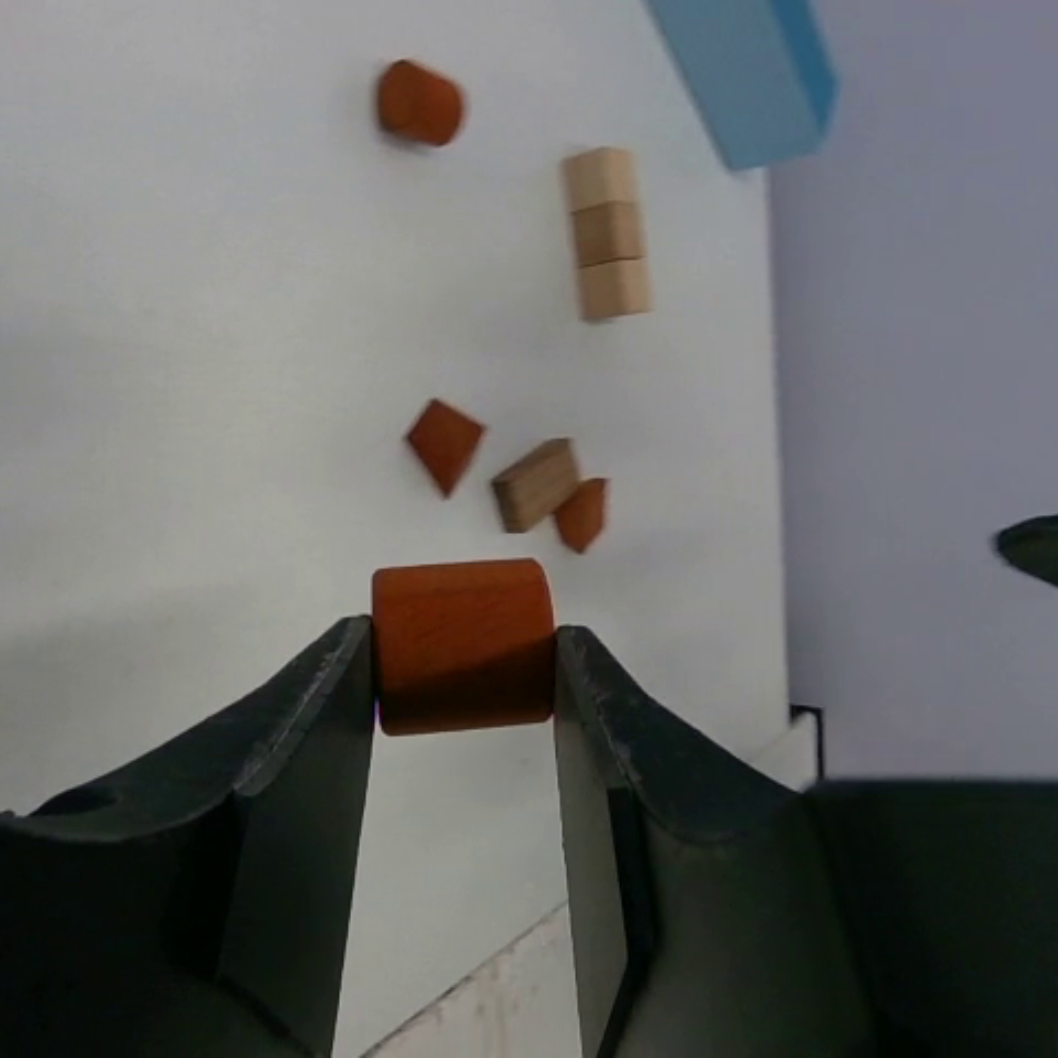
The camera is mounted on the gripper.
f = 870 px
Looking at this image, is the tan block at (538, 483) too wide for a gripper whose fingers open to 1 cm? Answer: Yep.
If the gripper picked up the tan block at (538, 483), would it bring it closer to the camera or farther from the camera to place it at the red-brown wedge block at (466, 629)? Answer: Closer.
